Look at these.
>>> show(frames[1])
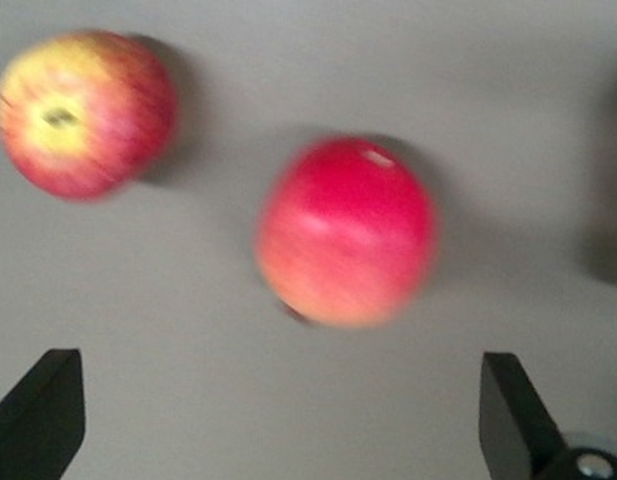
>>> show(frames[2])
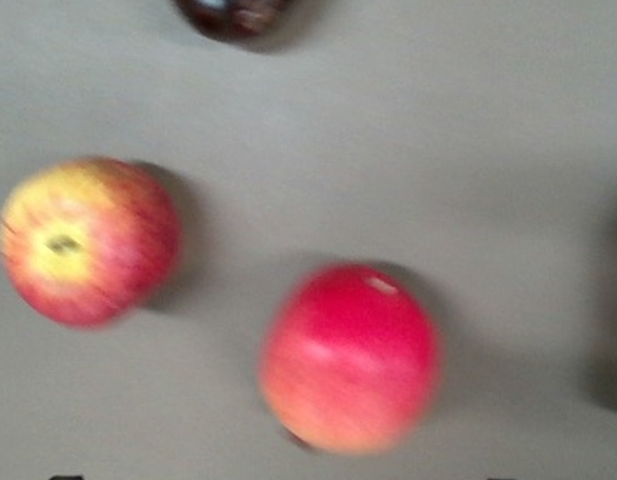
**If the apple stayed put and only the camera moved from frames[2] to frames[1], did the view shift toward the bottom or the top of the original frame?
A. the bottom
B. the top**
A.

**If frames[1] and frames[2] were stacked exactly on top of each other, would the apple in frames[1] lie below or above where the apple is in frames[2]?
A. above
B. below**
A.

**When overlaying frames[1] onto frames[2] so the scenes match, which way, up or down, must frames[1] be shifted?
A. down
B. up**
A.

